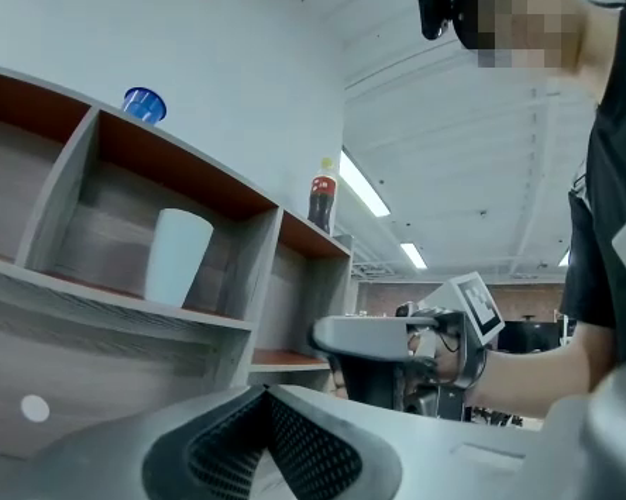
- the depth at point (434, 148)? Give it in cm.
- 204.0 centimetres
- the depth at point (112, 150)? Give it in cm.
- 22.4 centimetres
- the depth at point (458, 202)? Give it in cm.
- 269.3 centimetres
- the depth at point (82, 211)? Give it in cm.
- 21.3 centimetres
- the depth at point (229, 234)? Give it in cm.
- 42.4 centimetres
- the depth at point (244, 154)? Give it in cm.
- 48.1 centimetres
